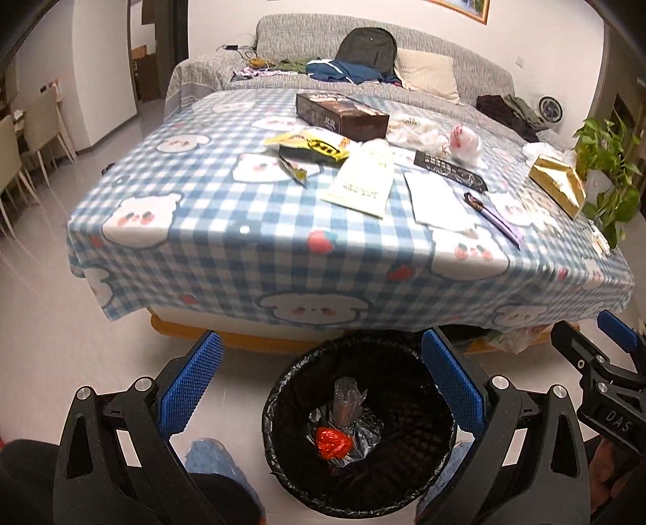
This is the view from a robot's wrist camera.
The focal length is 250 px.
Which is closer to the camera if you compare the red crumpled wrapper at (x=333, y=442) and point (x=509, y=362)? the red crumpled wrapper at (x=333, y=442)
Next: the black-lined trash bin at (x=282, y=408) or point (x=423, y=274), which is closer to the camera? point (x=423, y=274)
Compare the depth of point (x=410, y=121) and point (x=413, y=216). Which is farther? point (x=410, y=121)
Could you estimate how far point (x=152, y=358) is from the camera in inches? 20.9 inches
